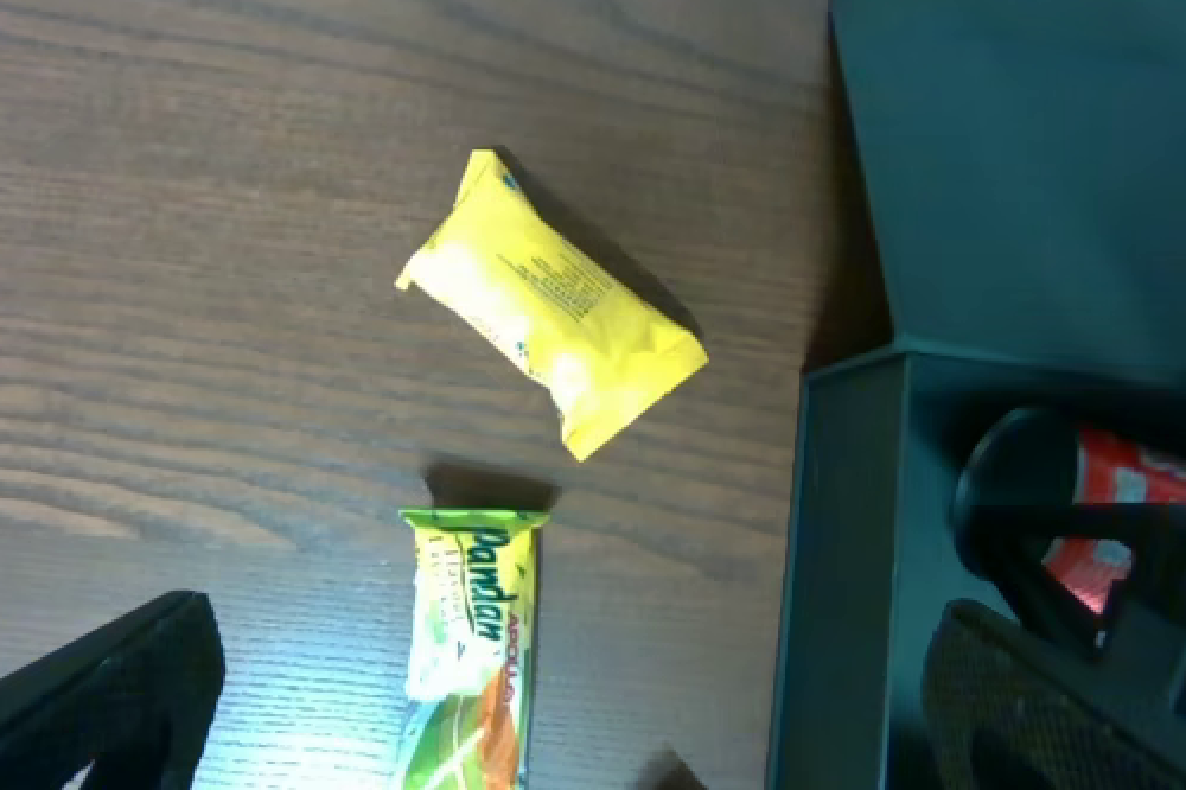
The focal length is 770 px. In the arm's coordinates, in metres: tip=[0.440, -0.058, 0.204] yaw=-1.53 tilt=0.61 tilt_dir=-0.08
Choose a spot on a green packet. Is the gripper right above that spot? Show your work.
Green packet: pixel (475, 544)
Where the gripper would land: (519, 530)
Error right in the picture ≈ -0.016 m
Error up in the picture ≈ -0.005 m
Picture right, in the arm's axes = (cos(yaw), sin(yaw)) = (cos(-1.53), sin(-1.53)) = (0.041, -0.999)
Picture up, in the arm's axes = (-sin(yaw), cos(yaw)) = (0.999, 0.041)
Move = error right × picture right + error up × picture up = -0.016 × (0.041, -0.999) + (-0.005) × (0.999, 0.041) = (-0.006, 0.016) m
Target = tip + move = (0.440, -0.058) + (-0.006, 0.016) = (0.434, -0.042) m
Length of the move = √((-0.006)² + 0.016²) = 0.017 m
Lined up (within 0.02 m)? 0.017 < 0.02, so yes
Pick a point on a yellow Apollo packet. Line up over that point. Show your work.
Yellow Apollo packet: pixel (587, 338)
Where the gripper would land: (519, 530)
Error right in the picture ≈ 0.022 m
Error up in the picture ≈ 0.069 m
Picture right, in the arm's axes = (cos(yaw), sin(yaw)) = (cos(-1.53), sin(-1.53)) = (0.041, -0.999)
Picture up, in the arm's axes = (-sin(yaw), cos(yaw)) = (0.999, 0.041)
Move = error right × picture right + error up × picture up = 0.022 × (0.041, -0.999) + 0.069 × (0.999, 0.041) = (0.070, -0.019) m
Target = tip + move = (0.440, -0.058) + (0.070, -0.019) = (0.510, -0.077) m
Length of the move = √(0.070² + (-0.019)²) = 0.073 m
Lined up to begin with (within 0.02 m)? 0.073 ≥ 0.02, so no
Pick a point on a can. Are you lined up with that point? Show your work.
Can: pixel (1049, 461)
Where the gripper would land: (519, 530)
Error right in the picture ≈ 0.175 m
Error up in the picture ≈ 0.026 m
Picture right, in the arm's axes = (cos(yaw), sin(yaw)) = (cos(-1.53), sin(-1.53)) = (0.041, -0.999)
Picture up, in the arm's axes = (-sin(yaw), cos(yaw)) = (0.999, 0.041)
Move = error right × picture right + error up × picture up = 0.175 × (0.041, -0.999) + 0.026 × (0.999, 0.041) = (0.033, -0.174) m
Target = tip + move = (0.440, -0.058) + (0.033, -0.174) = (0.473, -0.232) m
Length of the move = √(0.033² + (-0.174)²) = 0.177 m
Lined up (within 0.02 m)? 0.177 ≥ 0.02, so no
